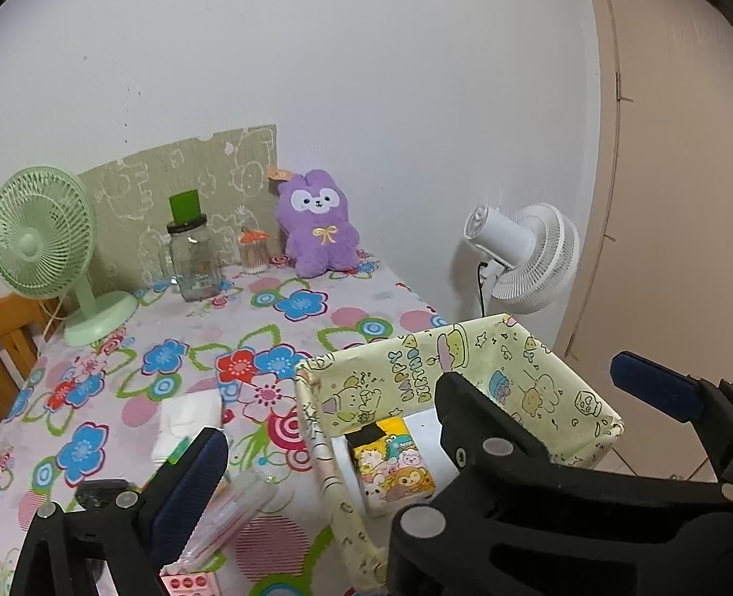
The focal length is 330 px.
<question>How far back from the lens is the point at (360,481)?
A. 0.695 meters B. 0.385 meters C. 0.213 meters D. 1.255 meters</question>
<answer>C.</answer>
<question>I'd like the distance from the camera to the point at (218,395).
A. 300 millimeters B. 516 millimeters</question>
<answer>A.</answer>
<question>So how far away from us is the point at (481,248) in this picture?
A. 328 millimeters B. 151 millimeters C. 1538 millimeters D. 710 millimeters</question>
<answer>D.</answer>
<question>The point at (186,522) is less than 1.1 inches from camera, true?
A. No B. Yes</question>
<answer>A.</answer>
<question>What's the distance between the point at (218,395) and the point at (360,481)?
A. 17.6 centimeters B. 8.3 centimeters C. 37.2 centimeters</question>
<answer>A.</answer>
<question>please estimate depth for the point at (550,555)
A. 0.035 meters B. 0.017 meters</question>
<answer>A.</answer>
